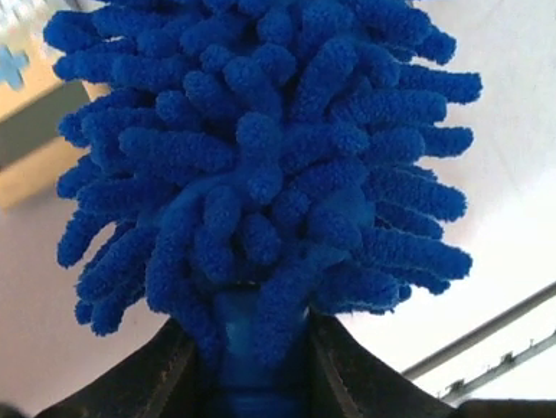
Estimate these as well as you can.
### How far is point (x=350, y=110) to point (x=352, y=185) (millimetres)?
Close to 16 millimetres.

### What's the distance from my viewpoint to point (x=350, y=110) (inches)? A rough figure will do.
Roughly 5 inches from the viewpoint.

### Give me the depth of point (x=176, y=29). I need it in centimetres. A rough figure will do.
Somewhere near 13 centimetres.

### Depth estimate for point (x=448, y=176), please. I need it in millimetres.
251 millimetres, roughly.

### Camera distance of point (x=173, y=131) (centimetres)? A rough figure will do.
The depth is 12 centimetres.

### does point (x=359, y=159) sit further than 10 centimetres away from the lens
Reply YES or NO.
YES

